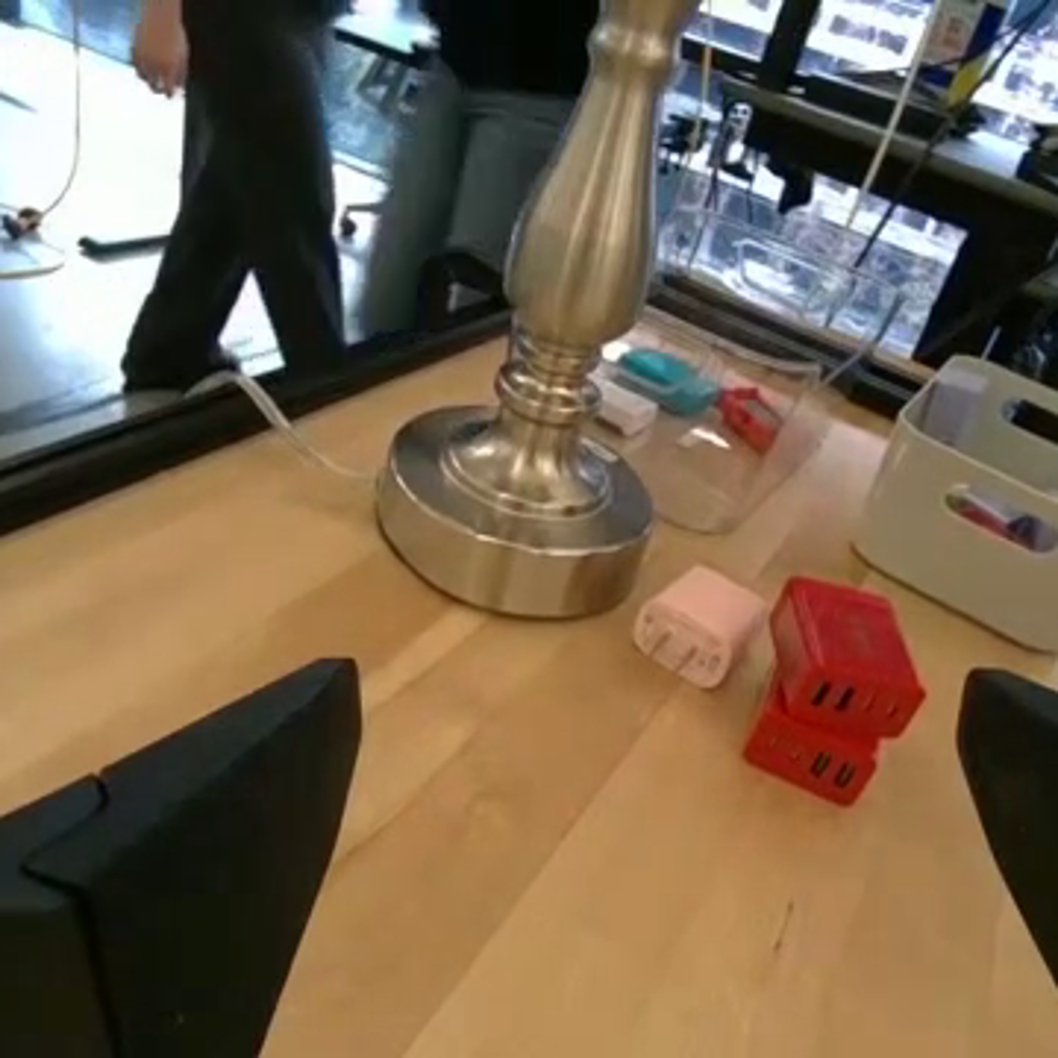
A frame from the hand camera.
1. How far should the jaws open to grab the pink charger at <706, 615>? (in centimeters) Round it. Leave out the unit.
4
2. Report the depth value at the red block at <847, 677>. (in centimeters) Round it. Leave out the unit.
34
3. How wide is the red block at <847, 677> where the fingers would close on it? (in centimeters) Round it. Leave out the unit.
5
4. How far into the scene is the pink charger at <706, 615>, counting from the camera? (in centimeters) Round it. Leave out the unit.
40
